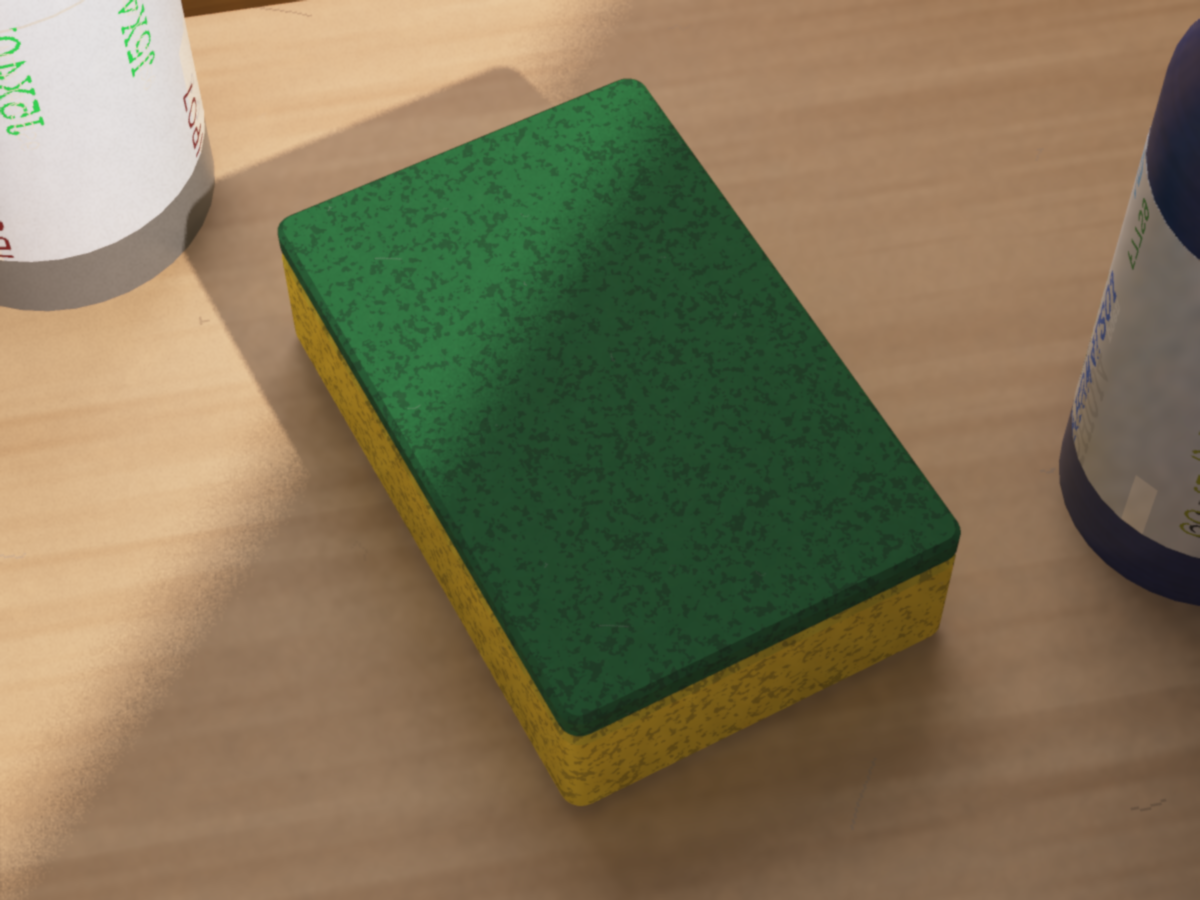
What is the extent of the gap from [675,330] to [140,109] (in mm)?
99

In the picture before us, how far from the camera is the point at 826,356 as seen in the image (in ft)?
1.333

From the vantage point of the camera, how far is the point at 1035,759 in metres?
0.402

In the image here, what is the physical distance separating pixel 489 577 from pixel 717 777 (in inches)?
2.03

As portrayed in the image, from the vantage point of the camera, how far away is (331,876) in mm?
392

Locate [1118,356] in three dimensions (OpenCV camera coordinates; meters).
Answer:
(0.080, -0.014, 0.386)

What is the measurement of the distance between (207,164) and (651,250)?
9.3 cm

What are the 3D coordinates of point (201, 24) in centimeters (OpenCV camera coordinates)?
(-7.8, -8.3, 48.9)

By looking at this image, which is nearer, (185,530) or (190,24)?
(185,530)

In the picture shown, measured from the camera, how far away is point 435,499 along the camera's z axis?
39.3 centimetres

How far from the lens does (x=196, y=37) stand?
19.16 inches

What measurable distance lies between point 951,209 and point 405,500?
121 millimetres

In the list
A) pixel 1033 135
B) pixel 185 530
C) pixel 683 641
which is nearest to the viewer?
pixel 683 641

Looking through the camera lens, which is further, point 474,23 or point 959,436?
point 474,23

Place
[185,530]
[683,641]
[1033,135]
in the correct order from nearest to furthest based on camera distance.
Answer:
[683,641]
[185,530]
[1033,135]

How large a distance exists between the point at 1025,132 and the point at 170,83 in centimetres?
16.1

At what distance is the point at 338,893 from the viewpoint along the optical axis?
390 mm

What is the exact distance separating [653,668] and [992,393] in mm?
99

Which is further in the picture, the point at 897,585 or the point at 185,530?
the point at 185,530

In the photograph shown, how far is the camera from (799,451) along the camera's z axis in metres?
0.396

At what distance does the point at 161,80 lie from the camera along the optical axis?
1.392 ft

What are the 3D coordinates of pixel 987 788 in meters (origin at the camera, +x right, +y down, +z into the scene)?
(0.062, 0.054, 0.400)

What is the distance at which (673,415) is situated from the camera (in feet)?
1.313
